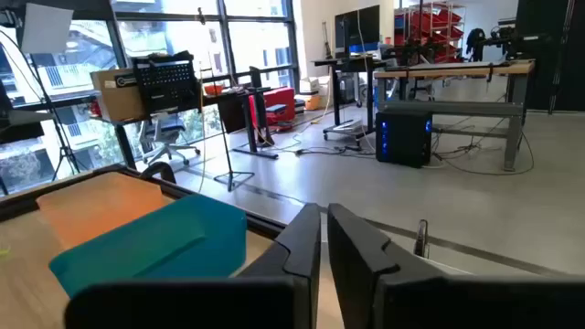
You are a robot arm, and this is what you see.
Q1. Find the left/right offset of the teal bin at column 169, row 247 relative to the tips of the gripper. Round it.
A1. Left by 0.19 metres

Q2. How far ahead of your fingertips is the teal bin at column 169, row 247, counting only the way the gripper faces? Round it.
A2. 0.25 metres

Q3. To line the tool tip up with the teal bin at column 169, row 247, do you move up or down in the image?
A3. Down

